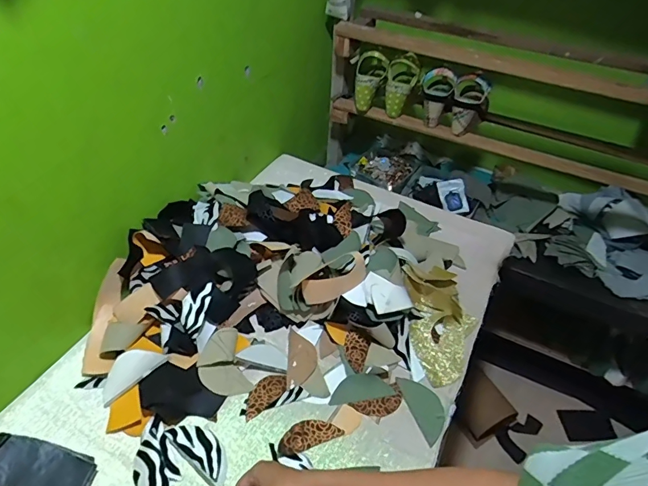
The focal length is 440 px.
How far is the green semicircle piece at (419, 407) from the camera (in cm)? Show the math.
Edges: (397, 377), (433, 445)
Physical size ≈ 12.3 cm
Size in the image = √((433 − 397)² + (445 − 377)²) = 77 px
Distance from the camera = focal length × physical size / size in the image = 440 × 12.3 / 77 = 70.3 cm
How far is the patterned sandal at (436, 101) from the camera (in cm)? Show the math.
Edges: (452, 71), (425, 124)
Physical size ≈ 15.0 cm
Size in the image = √((452 − 425)² + (124 − 71)²) = 59 px
Distance from the camera = focal length × physical size / size in the image = 440 × 15.0 / 59 = 111.9 cm
